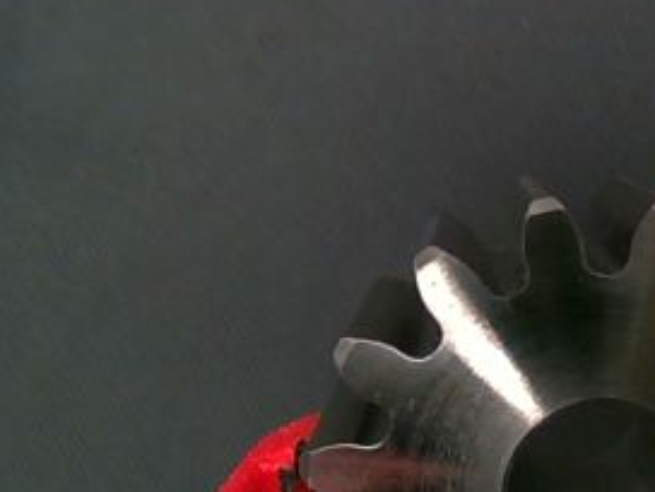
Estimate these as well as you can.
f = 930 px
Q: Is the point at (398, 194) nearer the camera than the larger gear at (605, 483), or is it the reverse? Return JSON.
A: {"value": "larger gear at (605, 483)"}
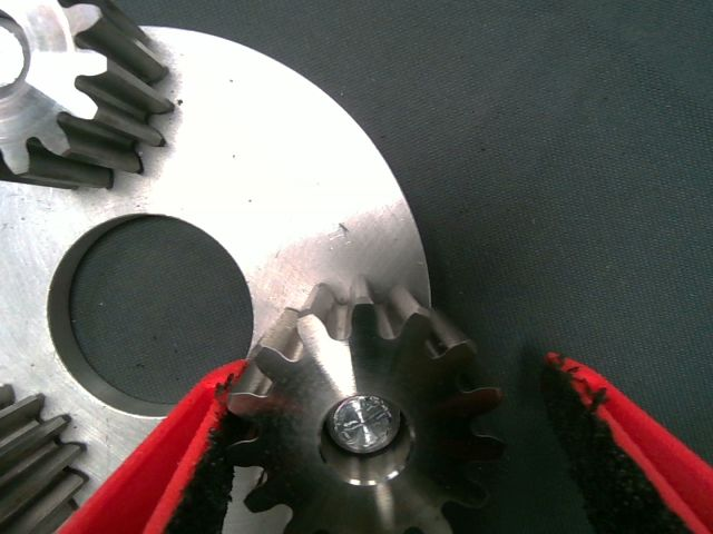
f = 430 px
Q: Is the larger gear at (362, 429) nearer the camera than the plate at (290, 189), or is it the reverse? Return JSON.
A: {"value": "larger gear"}
